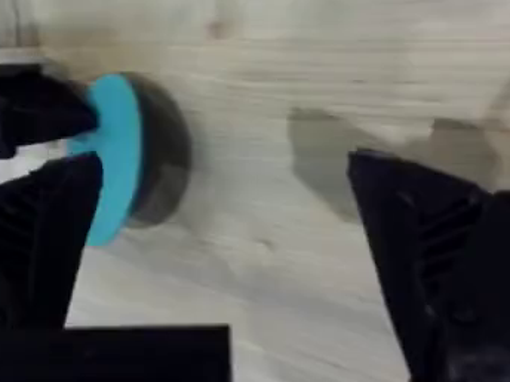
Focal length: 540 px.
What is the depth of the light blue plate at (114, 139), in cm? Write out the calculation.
Real size ≈ 11.3 cm
Opposite edges: (106, 76), (106, 243)
Apparent size = 243 - 76 = 167 px
Distance = focal length × real size / apparent size = 540 × 11.3 / 167 = 36.5 cm
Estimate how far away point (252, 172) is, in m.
0.322
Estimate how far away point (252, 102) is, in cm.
31.6
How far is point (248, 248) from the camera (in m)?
0.331
